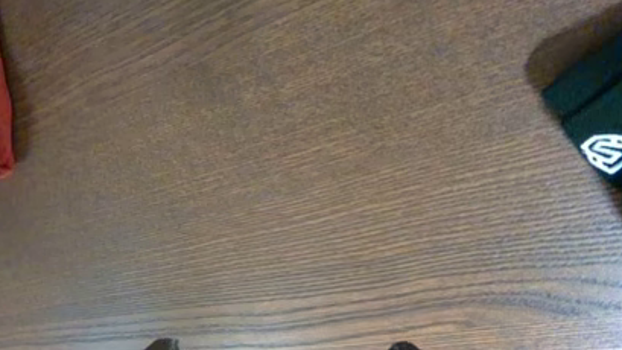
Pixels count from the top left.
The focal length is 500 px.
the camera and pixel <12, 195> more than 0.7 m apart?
No.
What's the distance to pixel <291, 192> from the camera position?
0.262 m.
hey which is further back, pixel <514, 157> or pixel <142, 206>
Pixel <142, 206>.
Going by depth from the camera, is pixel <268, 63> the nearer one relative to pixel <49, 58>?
Yes.
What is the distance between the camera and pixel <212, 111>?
0.270 m.
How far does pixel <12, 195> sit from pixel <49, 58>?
0.106 m.
